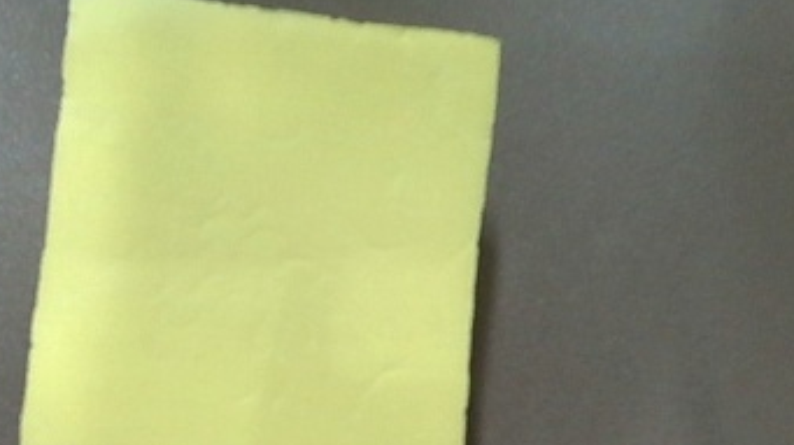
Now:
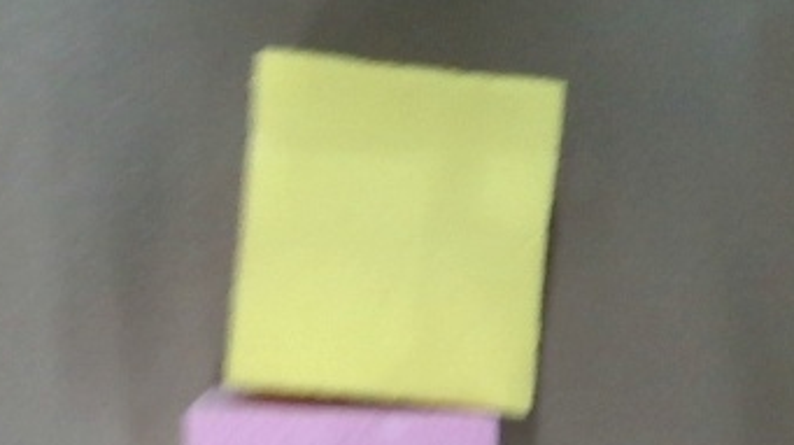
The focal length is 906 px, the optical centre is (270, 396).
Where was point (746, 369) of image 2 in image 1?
[728, 423]
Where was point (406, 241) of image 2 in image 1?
[281, 254]
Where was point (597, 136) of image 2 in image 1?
[539, 132]
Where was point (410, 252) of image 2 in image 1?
[288, 270]
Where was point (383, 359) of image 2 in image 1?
[250, 424]
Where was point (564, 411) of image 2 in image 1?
out of view
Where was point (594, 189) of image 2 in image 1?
[538, 199]
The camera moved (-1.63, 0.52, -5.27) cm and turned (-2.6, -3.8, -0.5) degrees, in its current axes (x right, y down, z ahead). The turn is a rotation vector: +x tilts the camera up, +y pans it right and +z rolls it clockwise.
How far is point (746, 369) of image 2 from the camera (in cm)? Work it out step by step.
Same point in image 1: (728, 423)
Lens distortion: small
Without the rotation = (728, 423) rotated by (2.6, 3.8, 0.5) degrees = (806, 387)
Shift in x = 806 - 746 = 60 px
Pixels from centre = 806 - 270 = 536 px
Depth = (focal length * move right - pixels from centre * move ahead) / shift = (906 * (-1.63) - 536 * (-5.27)) / 60 = (-1476.78 - (-2824.72)) / 60 = 1347.94 / 60 = 22.5 cm
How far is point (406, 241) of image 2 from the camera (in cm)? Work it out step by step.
Same point in image 1: (281, 254)
Lens distortion: small
Without the rotation = (281, 254) rotated by (2.6, 3.8, 0.5) degrees = (343, 211)
Shift in x = 343 - 406 = -63 px
Pixels from centre = 343 - 270 = 73 px
Depth = (focal length * move right - pixels from centre * move ahead) / shift = (906 * (-1.63) - 73 * (-5.27)) / (-63) = (-1476.78 - (-384.71)) / (-63) = -1092.07 / (-63) = 17.3 cm
